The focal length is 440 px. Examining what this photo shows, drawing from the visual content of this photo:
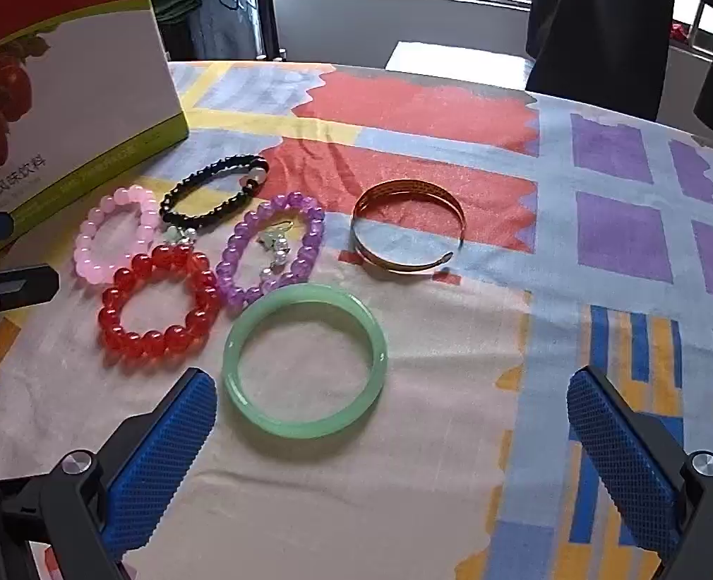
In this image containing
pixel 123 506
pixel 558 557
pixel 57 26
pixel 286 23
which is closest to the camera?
pixel 123 506

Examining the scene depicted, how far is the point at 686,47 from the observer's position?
0.713 meters

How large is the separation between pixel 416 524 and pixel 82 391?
177 mm

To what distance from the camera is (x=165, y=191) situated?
0.274 metres

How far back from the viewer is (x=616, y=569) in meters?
0.129

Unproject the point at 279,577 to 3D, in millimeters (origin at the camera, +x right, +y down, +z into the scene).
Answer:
(-32, 115, 144)

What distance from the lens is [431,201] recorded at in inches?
9.85

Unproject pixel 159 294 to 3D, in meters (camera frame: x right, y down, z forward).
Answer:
(-0.110, 0.004, 0.226)

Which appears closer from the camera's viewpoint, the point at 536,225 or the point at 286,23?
the point at 536,225

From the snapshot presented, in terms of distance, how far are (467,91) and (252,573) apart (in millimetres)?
350

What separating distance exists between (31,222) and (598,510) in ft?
1.308

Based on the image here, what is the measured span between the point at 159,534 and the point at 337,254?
0.547 ft

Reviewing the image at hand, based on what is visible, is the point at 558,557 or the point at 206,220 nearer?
the point at 558,557

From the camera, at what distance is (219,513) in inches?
6.30

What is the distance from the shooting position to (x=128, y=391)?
193 mm

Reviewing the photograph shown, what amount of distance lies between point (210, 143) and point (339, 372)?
207mm

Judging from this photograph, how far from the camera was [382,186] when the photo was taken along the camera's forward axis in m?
0.250

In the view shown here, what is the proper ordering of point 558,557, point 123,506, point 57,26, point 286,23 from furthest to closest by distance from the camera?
point 286,23, point 57,26, point 558,557, point 123,506

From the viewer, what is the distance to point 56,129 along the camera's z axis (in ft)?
0.769

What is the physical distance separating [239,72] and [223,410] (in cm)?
31.2

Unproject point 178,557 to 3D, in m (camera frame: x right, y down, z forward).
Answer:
(-0.077, 0.114, 0.148)

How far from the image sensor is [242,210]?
258 mm

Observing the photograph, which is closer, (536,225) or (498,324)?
(498,324)
